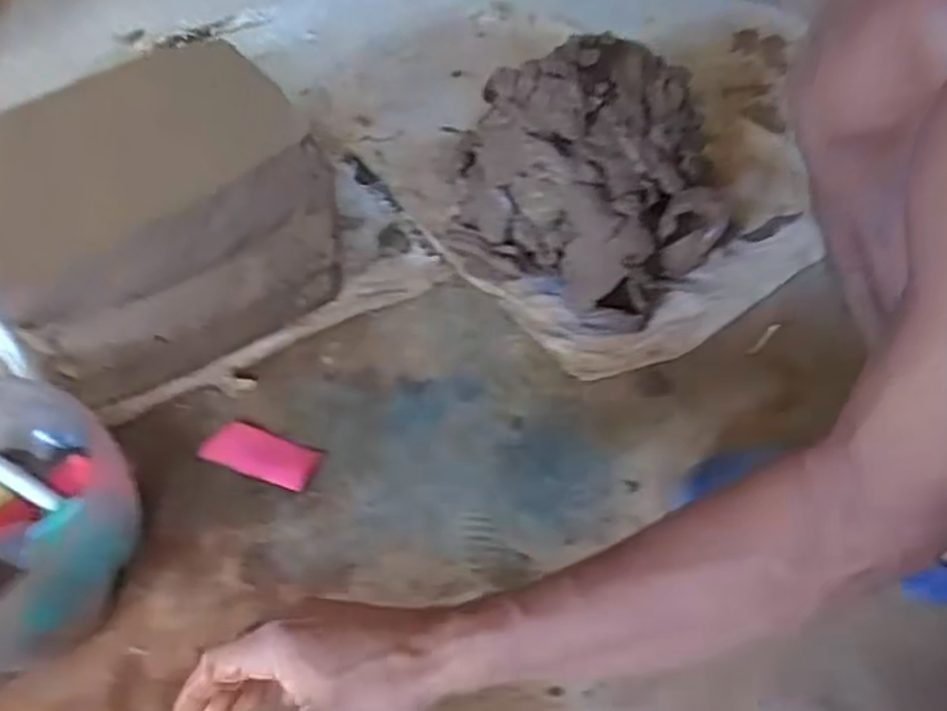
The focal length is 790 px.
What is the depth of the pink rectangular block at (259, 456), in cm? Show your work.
Endpoints: (209, 436), (310, 478)
True size ~ 10.3 cm
Apparent size = sqrt((310 - 209)**2 + (478 - 436)**2) = 109 px
Depth = focal length * true size / apparent size = 790 * 10.3 / 109 = 74.7 cm
